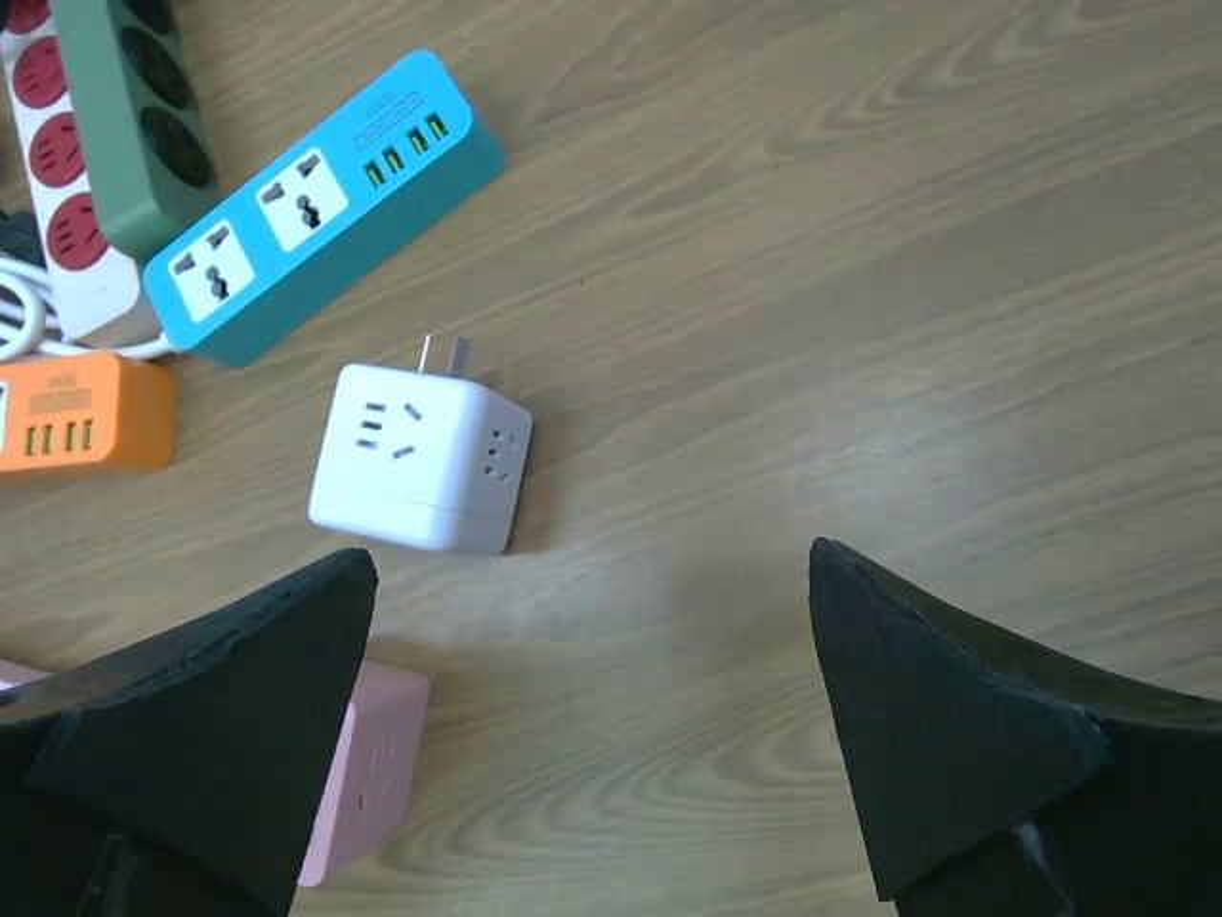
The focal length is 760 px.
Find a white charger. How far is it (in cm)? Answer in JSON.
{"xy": [422, 457], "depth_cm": 24.7}
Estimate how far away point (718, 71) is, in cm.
30.3
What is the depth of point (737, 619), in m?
0.272
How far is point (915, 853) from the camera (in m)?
0.096
